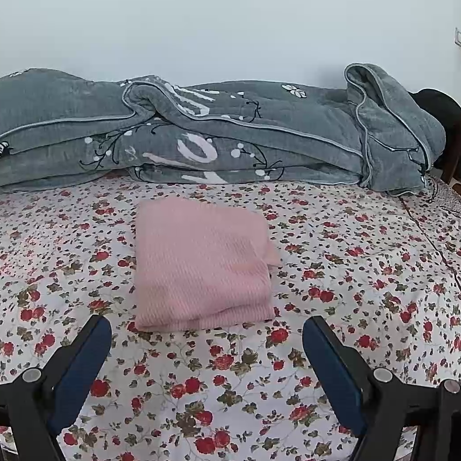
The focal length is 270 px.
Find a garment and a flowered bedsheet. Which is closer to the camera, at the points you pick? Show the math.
Garment: at (205, 258), depth ≈ 34.6 cm
Flowered bedsheet: at (232, 409), depth ≈ 26.6 cm
Compare the depths: 26.6 < 34.6
Closer to the camera: flowered bedsheet
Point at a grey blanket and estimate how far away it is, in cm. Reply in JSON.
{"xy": [34, 128], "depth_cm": 50.7}
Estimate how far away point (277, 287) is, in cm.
38.8
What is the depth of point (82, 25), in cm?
60.8
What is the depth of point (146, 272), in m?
0.342
